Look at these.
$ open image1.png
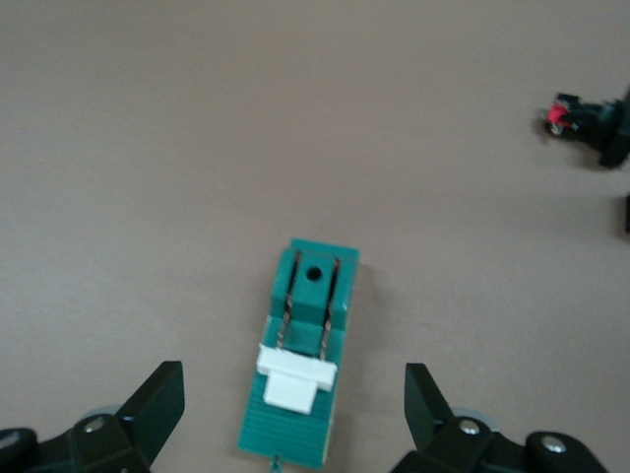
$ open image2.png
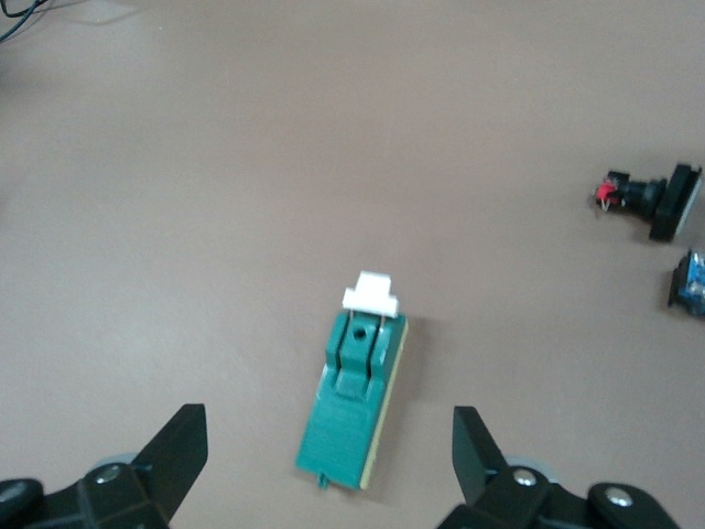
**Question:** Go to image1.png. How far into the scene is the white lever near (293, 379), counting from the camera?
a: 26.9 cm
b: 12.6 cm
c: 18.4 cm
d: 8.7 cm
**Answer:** c

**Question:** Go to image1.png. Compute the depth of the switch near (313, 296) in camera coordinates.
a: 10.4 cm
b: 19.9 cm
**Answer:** b

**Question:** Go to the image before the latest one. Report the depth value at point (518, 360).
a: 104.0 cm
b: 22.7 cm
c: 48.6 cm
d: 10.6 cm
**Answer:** b

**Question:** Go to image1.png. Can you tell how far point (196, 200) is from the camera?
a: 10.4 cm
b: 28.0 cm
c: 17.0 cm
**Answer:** b

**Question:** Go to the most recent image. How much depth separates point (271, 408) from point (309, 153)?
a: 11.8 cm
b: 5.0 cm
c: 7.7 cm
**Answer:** a

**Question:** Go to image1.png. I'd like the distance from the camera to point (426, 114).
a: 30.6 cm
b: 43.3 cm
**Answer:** a

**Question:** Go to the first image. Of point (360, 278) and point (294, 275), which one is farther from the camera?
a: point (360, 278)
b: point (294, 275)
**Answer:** a

